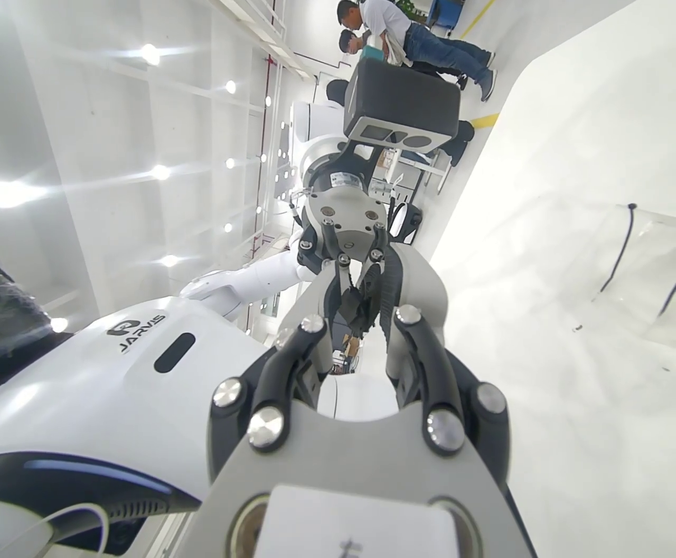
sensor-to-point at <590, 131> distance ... 32.3 cm.
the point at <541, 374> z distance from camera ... 29.1 cm.
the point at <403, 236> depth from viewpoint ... 326.2 cm.
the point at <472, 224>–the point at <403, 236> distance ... 274.5 cm.
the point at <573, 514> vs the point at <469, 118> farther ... The point at <469, 118>.
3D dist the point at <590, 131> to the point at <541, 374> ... 33.3 cm.
